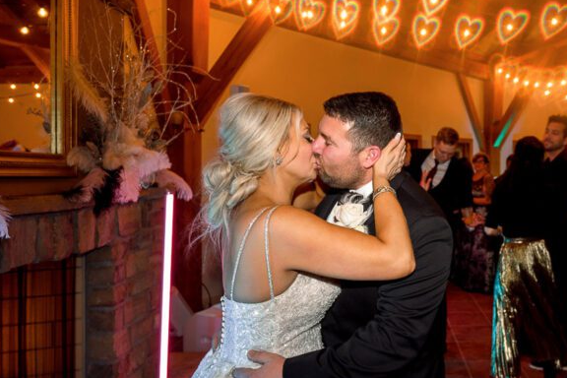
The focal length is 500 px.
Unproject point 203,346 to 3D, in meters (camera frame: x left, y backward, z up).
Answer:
(0.65, -4.32, -1.32)

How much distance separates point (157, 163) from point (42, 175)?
63 cm

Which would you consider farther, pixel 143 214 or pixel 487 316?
pixel 487 316

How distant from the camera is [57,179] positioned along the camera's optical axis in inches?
113

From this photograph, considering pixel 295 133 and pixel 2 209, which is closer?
pixel 295 133

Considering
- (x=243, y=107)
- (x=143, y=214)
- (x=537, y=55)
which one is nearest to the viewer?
(x=243, y=107)

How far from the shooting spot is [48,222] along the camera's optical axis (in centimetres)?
264

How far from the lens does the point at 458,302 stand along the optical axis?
5.64 m

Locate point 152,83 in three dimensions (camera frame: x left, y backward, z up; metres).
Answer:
(0.93, -3.87, 0.77)

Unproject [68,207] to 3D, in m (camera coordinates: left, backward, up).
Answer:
(1.05, -2.69, -0.09)

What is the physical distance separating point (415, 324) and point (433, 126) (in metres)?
8.98

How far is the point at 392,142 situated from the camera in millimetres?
1433

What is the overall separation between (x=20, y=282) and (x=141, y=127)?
105cm

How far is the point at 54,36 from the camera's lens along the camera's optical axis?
2.82 metres

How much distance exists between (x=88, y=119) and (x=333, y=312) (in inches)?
79.6

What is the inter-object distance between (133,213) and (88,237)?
494 mm

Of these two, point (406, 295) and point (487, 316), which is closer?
point (406, 295)

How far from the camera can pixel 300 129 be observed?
1.63 metres

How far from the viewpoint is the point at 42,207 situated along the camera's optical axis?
2534 mm

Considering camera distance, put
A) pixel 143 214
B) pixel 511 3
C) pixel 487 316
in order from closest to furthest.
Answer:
pixel 143 214
pixel 487 316
pixel 511 3

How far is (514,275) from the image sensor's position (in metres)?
3.13

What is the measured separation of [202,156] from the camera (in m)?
5.83

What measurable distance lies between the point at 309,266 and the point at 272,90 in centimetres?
577
